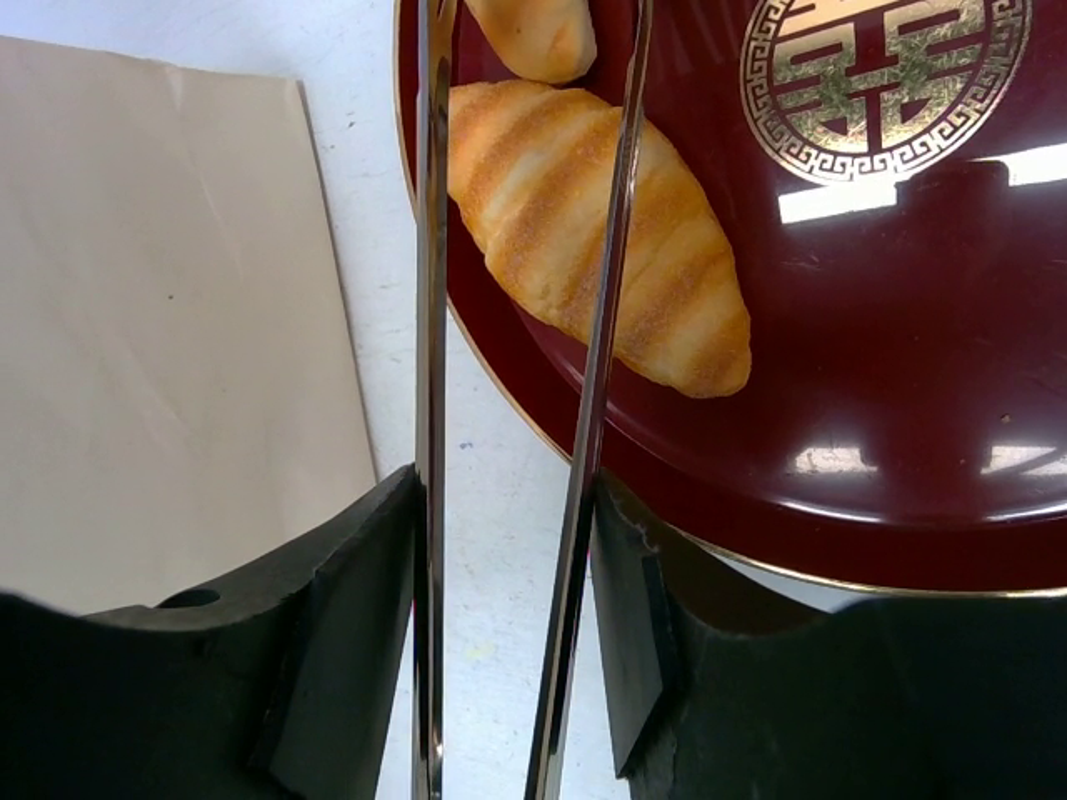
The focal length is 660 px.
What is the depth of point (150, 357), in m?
0.23
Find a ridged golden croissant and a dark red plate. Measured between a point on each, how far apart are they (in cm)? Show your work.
Ridged golden croissant: at (542, 40), depth ≈ 19.9 cm
Dark red plate: at (872, 145), depth ≈ 18.1 cm
Offset across the image ≈ 10.0 cm
Depth offset = 19.9 - 18.1 = 1.8 cm
Total distance = √(offset across the image² + depth offset²) = √(10.0² + 1.8²) = 10.2 cm
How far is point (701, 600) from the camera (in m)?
0.08
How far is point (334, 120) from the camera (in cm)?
28.3
